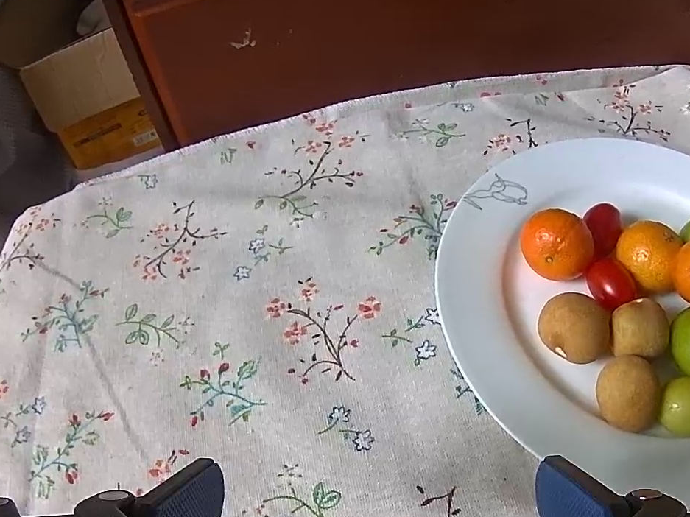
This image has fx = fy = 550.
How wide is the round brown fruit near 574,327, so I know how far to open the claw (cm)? 3.1 cm
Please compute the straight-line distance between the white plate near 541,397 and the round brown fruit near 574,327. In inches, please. 1.2 in
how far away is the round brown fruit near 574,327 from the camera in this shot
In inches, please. 8.0 in
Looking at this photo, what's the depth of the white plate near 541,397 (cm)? 20.7 cm
